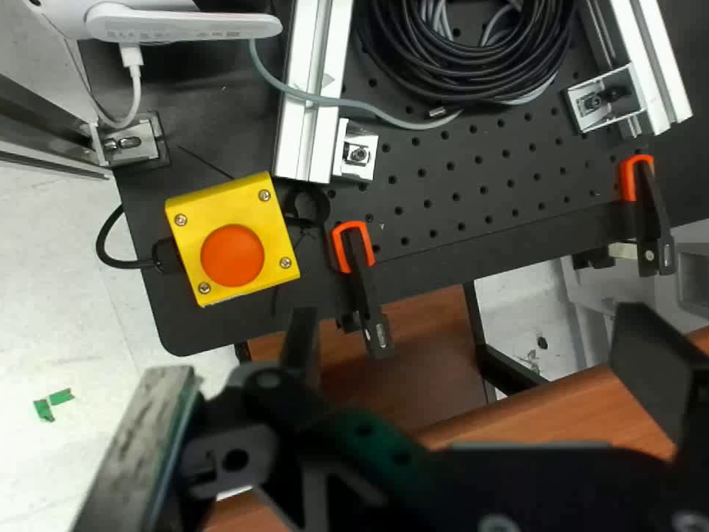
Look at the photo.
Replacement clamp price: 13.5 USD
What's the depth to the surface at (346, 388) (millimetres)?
1053 mm

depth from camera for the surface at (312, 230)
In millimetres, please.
447 mm

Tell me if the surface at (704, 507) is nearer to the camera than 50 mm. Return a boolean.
False

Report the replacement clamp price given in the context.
The replacement clamp price is 13.5 USD.

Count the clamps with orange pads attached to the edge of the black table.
There are two clamps with orange pads on the table edge.

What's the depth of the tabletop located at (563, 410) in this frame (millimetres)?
463 mm

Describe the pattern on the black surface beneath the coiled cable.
The black surface has a regular pattern of small round holes.

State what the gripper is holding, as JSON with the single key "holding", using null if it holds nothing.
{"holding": null}

